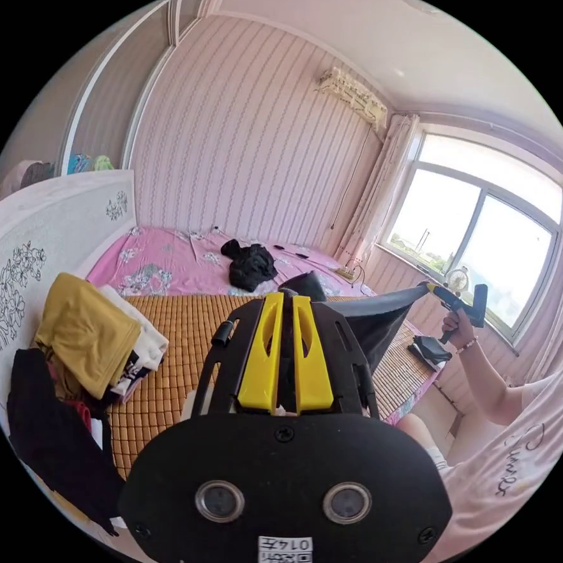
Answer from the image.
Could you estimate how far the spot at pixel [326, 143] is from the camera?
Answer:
5.2ft
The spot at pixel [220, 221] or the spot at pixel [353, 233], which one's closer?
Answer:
The spot at pixel [220, 221]
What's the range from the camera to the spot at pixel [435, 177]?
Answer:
5.2ft
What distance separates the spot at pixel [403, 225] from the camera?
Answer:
6.8ft
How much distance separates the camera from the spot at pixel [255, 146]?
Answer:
4.7ft
